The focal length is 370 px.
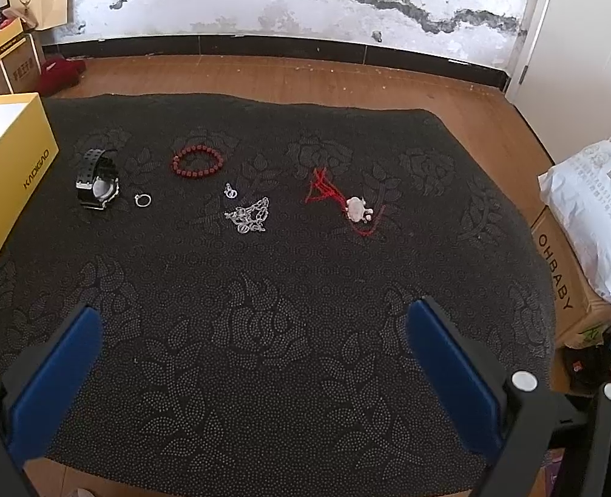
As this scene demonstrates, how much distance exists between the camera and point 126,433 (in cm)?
27.0

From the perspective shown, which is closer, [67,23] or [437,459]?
[437,459]

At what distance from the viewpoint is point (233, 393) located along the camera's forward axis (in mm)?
310

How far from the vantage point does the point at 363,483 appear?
27.4cm

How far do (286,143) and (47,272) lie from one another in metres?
0.362

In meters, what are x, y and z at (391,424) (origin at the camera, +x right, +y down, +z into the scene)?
(0.082, 0.162, 0.309)

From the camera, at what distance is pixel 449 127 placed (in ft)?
4.590

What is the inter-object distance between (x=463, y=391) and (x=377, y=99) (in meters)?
1.537

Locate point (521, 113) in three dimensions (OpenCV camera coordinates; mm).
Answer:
(1116, -628, 1559)

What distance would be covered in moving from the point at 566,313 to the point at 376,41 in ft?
4.588

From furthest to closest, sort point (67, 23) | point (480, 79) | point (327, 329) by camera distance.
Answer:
point (480, 79), point (67, 23), point (327, 329)

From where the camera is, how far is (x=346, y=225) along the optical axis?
0.439 m

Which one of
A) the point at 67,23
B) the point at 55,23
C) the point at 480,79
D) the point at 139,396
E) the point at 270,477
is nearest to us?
the point at 270,477

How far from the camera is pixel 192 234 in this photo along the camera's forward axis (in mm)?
406

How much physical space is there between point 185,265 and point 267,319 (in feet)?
0.346

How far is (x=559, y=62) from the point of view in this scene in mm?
1203

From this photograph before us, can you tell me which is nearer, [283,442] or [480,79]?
[283,442]

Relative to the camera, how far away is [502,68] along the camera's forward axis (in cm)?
160.5

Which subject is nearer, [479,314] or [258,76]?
[479,314]

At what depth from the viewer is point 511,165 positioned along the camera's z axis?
1312 millimetres

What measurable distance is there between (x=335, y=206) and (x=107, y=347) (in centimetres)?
30.6

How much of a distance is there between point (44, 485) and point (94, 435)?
21.42 inches

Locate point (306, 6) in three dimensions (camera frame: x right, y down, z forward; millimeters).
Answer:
(35, -1053, 1388)
